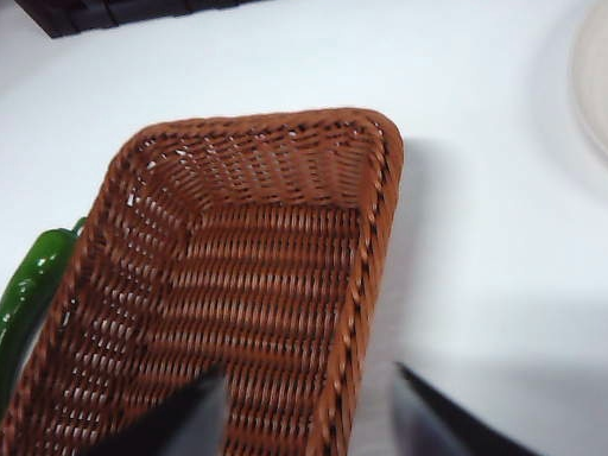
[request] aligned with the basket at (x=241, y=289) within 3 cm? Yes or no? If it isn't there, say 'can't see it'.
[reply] no
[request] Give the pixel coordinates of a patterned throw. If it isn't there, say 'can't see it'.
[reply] can't see it
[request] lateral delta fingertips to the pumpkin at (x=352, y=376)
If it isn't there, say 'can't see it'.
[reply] can't see it
